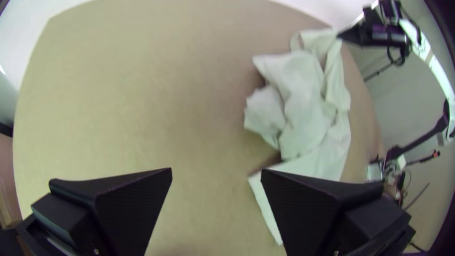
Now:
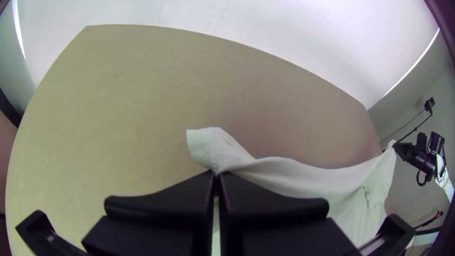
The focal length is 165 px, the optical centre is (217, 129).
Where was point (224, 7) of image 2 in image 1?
out of view
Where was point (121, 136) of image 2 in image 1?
[88, 75]
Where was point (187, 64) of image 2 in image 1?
[132, 14]
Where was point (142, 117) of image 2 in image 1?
[101, 58]
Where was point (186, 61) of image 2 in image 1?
[132, 11]
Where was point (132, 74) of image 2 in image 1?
[91, 34]
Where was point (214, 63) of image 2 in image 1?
[155, 6]
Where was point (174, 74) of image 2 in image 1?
[122, 23]
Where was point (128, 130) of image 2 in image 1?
[92, 69]
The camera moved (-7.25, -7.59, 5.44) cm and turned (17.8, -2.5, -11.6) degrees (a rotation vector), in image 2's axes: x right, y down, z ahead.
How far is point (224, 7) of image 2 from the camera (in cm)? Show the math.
In image 1: out of view, so can't triangulate
Estimated depth ~ 31.7 cm
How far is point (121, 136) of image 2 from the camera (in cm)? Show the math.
In image 1: (88, 75)
Lens distortion: too large to triangulate
Estimated depth ~ 18.6 cm
